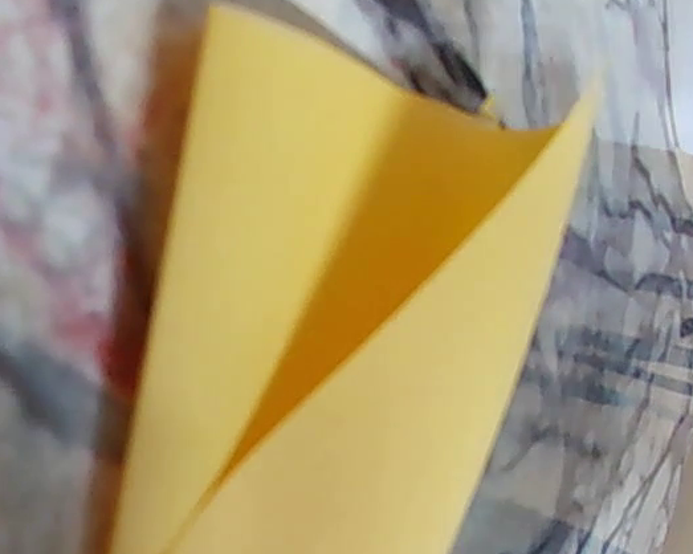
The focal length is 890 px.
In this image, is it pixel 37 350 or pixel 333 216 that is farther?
pixel 333 216

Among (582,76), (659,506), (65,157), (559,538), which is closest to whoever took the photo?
(65,157)

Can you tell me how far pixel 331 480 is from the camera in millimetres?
100

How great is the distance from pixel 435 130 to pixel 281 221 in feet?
0.093

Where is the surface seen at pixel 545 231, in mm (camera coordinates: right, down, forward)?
(27, -6, 117)

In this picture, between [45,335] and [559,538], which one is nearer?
[45,335]

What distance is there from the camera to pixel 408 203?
4.12 inches

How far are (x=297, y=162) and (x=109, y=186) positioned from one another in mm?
24

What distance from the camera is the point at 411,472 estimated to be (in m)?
0.108

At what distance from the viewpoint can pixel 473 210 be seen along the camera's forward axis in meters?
0.108

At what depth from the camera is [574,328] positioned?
0.218m

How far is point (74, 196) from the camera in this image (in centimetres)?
7.1

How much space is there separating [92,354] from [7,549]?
0.019 meters

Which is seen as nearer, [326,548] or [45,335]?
[45,335]

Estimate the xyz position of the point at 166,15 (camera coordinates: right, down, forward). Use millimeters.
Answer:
(-15, -24, 77)

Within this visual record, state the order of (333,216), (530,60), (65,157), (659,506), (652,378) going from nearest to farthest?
1. (65,157)
2. (333,216)
3. (530,60)
4. (652,378)
5. (659,506)

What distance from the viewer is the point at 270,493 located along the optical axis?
0.311 feet

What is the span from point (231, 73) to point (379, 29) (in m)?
0.033

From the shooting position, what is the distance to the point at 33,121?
65 mm

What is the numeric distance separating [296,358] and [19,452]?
34 millimetres

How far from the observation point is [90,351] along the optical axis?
0.075 meters

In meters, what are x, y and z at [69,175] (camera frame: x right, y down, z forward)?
(-0.022, -0.008, 0.070)

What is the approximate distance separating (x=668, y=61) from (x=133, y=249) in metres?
0.270
